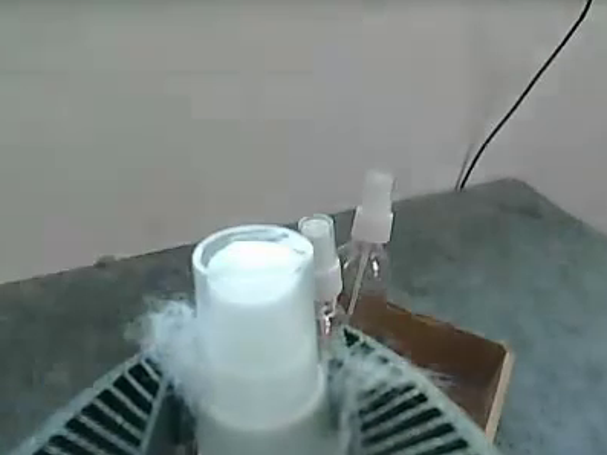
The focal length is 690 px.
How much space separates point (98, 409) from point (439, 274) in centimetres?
70.7

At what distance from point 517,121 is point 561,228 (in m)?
0.160

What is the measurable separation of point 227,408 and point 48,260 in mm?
628

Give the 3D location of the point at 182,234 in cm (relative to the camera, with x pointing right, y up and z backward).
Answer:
(-13.6, -0.8, -76.9)

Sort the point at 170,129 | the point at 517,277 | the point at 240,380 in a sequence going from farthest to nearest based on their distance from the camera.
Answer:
the point at 517,277
the point at 170,129
the point at 240,380

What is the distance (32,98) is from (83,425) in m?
0.570

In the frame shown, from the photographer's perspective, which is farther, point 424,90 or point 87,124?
point 424,90

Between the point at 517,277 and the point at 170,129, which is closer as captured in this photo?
the point at 170,129

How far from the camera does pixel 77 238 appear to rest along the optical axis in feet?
2.289

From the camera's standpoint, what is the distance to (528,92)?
0.973 meters

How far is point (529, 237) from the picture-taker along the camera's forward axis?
0.906 m

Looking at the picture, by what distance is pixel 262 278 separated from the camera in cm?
10.7

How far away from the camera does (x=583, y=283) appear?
2.645 feet

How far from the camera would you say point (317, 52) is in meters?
0.757

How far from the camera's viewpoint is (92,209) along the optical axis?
0.693 metres

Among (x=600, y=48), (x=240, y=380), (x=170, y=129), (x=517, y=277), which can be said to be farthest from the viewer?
(x=600, y=48)

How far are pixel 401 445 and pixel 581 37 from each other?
98.8 cm

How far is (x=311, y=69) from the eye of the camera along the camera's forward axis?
30.06 inches

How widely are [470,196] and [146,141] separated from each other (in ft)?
1.665

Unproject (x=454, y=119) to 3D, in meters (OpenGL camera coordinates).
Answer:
(0.195, 0.140, -0.924)

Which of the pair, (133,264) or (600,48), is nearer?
(133,264)

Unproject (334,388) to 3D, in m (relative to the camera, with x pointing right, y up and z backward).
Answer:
(0.005, -0.027, -0.116)

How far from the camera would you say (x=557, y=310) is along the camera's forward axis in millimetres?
746
